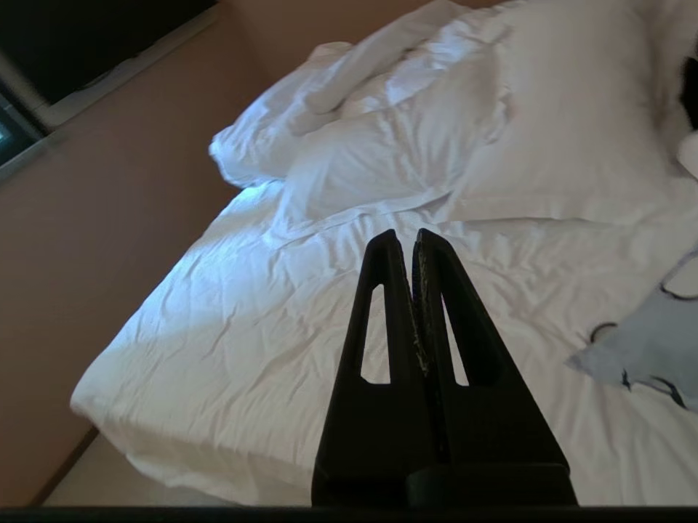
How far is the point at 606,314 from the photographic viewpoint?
718mm

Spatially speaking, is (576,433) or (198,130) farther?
(198,130)

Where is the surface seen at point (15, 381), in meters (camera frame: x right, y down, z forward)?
(-1.355, 0.491, 1.969)

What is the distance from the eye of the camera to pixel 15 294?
6.472 ft

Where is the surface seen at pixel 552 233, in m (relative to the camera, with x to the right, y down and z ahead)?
(0.406, -0.055, 0.904)

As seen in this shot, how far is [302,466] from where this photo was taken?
82.4 centimetres

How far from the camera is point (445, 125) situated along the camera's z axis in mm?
1095

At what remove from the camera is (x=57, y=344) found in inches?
82.02

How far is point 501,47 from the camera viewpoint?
3.863 feet

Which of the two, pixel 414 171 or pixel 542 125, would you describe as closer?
pixel 542 125

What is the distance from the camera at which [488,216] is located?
970 mm

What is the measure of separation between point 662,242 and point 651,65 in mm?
454

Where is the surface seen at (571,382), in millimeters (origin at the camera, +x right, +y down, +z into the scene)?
(326, 177, 661)

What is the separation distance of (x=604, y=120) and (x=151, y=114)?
86.62 inches

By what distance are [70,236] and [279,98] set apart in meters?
1.157

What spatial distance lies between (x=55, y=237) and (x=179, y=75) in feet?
3.478

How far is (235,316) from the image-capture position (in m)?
1.229

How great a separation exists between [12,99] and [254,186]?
1.083m

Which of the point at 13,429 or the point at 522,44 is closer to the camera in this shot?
the point at 522,44

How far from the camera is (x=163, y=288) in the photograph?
5.122ft

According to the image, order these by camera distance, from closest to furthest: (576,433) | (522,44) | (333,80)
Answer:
(576,433) < (522,44) < (333,80)

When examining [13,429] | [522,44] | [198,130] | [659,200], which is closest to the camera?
[659,200]

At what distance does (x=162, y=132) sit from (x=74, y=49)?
505 mm
